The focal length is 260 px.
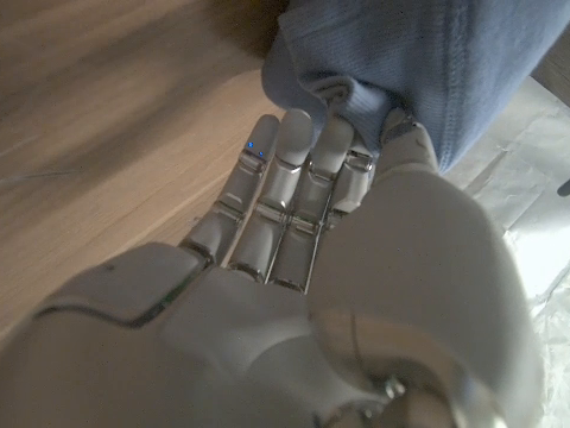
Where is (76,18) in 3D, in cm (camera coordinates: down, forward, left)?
(-6.9, 10.9, 7.9)

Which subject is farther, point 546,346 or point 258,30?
point 546,346

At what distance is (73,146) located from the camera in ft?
0.48

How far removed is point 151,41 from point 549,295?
83.8 centimetres

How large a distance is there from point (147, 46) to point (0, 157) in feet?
0.26

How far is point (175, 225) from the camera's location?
290 millimetres

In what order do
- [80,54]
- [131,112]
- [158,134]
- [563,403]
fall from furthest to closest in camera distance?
[563,403] → [158,134] → [131,112] → [80,54]

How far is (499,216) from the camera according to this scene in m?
0.58

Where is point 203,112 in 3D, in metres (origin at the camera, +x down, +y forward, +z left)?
(-0.066, 0.192, 0.056)

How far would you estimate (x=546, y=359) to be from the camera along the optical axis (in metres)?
0.53

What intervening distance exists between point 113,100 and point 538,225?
799 millimetres

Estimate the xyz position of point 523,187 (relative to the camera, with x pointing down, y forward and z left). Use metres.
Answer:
(-0.061, 0.613, -0.588)

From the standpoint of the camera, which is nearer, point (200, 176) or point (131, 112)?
point (131, 112)

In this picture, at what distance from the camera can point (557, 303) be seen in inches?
22.00

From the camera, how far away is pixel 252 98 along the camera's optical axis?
0.713 ft

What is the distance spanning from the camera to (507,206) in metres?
0.59

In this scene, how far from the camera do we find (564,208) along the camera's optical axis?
23.05 inches

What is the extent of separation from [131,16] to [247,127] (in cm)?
12.8

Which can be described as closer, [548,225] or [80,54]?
[80,54]

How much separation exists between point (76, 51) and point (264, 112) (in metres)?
0.14

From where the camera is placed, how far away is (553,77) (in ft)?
4.82

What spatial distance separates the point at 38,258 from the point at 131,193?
6.9 centimetres

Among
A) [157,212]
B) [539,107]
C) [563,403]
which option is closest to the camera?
[157,212]
